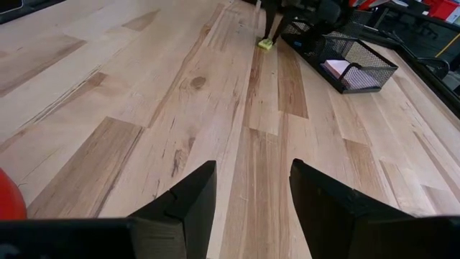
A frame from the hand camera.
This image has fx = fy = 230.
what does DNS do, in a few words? Translates domain names to IP addresses
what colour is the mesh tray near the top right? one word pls Black
How far must you still advance to be level with the spot @ (266, 44)? In inches, please. 14.9 inches in the pointing direction.
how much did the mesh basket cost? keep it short Can't tell from the photo
Up or down in my own frame, to aim at the spot @ (266, 44)? Up from the camera's view.
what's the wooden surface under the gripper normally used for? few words Working or placing things on
